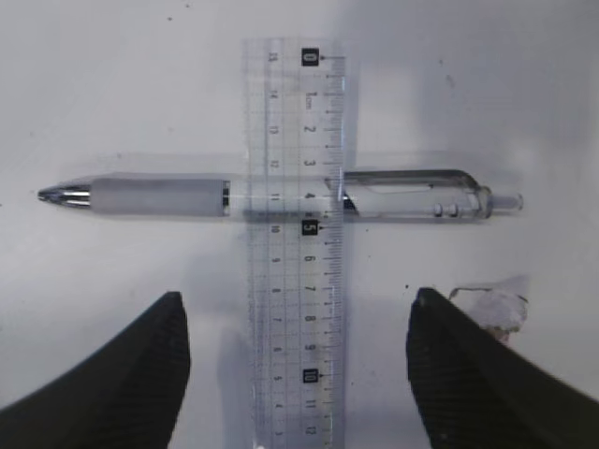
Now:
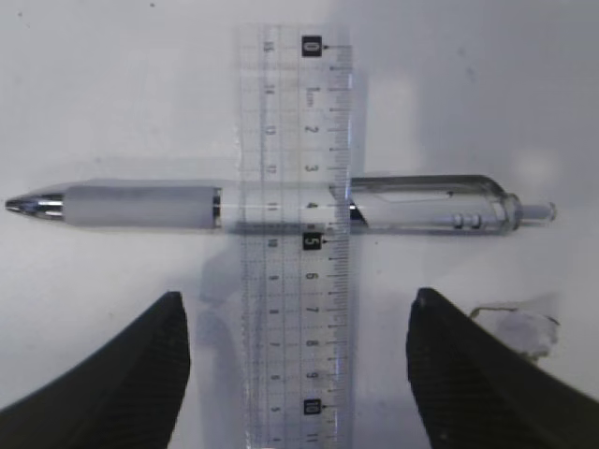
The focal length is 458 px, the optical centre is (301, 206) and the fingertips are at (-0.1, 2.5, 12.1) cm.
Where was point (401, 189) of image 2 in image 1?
[388, 182]
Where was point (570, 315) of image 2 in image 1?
[537, 295]
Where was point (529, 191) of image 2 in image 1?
[500, 183]
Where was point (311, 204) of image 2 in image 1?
[309, 194]
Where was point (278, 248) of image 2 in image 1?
[280, 233]
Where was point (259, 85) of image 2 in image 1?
[264, 90]
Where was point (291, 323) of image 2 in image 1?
[291, 300]
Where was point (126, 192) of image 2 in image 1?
[146, 183]
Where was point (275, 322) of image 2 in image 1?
[277, 299]
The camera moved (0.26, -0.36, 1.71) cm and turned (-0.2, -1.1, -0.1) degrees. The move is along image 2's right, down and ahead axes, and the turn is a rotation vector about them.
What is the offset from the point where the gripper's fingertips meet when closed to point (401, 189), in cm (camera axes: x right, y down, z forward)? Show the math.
Same point in image 1: (388, 182)
Lens distortion: small
Corrected for the turn = (388, 182) rotated by (0.2, 1.1, 0.1) degrees = (397, 180)
Shift in y = 180 - 189 = -9 px, too small to triangulate
Depth by eye ≈ 12.8 cm
Right of the camera = (x - centre x) · depth / focal length = (401 - 301) · 12.8 / 458 = 2.8 cm
Down from the camera = (y - centre y) · depth / focal length = (189 - 206) · 12.8 / 458 = -0.5 cm
From the fingertips = (right, down, depth) - fingertips = (2.8, -0.5, 12.8) - (-0.1, 2.5, 12.1) = (2.9, -3.0, 0.7) cm
Is that point where the fingertips would close? no
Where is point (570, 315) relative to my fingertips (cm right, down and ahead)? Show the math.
Same point in image 1: (537, 295)
Lens distortion: small
Corrected for the turn = (537, 295) rotated by (0.2, 1.1, 0.1) degrees = (548, 295)
Shift in x = 548 - 570 = -22 px
Pixels from centre = 548 - 301 = 247 px
Depth = (focal length · move right - pixels from centre · move ahead) / shift = (458 · 0.26 - 247 · 1.71) / (-22) = (119.08 - 422.37) / (-22) = -303.29 / (-22) = 13.8 cm
Right of the camera = (x - centre x) · depth / focal length = (570 - 301) · 13.8 / 458 = 8.1 cm
Down from the camera = (y - centre y) · depth / focal length = (315 - 206) · 13.8 / 458 = 3.3 cm
From the fingertips = (right, down, depth) - fingertips = (8.1, 3.3, 13.8) - (-0.1, 2.5, 12.1) = (8.2, 0.8, 1.7) cm
Is that point where the fingertips would close? no
